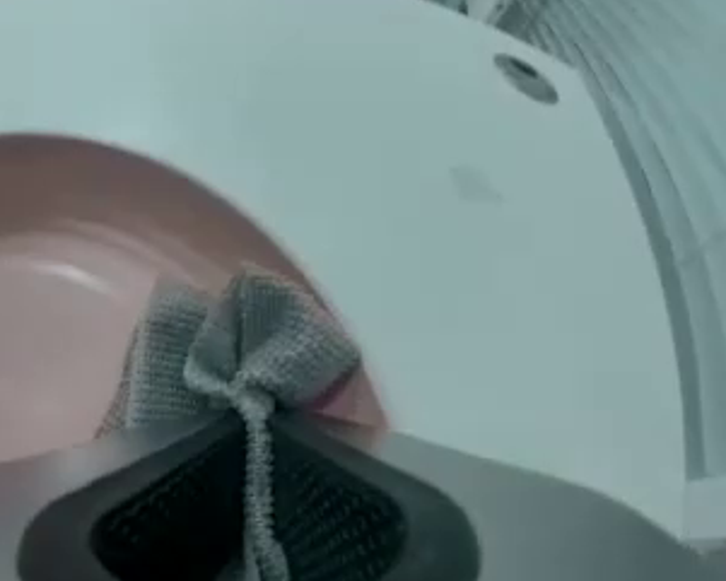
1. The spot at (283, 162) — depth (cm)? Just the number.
16.3
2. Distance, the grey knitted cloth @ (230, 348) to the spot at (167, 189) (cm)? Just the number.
6.0
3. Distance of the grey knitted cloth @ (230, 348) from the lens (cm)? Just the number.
10.7
